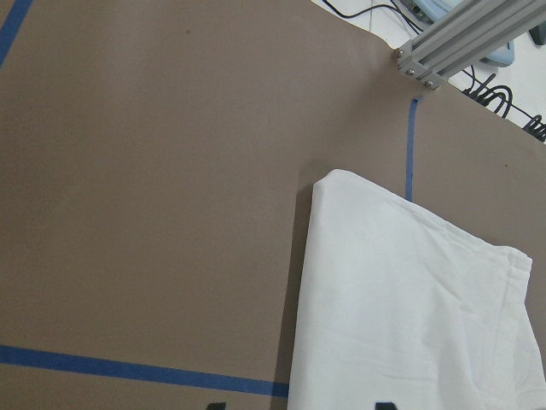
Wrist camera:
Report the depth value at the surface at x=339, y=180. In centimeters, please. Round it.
About 40 cm
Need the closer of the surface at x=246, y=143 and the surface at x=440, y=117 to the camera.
The surface at x=246, y=143
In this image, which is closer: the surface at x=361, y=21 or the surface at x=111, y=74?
The surface at x=111, y=74
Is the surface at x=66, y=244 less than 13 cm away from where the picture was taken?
Nope
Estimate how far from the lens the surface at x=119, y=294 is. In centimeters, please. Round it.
About 28 cm
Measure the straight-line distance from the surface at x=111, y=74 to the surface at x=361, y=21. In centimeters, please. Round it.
About 48 cm
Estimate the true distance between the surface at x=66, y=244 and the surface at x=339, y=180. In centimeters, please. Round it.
About 25 cm
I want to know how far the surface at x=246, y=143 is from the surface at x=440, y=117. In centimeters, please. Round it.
About 29 cm
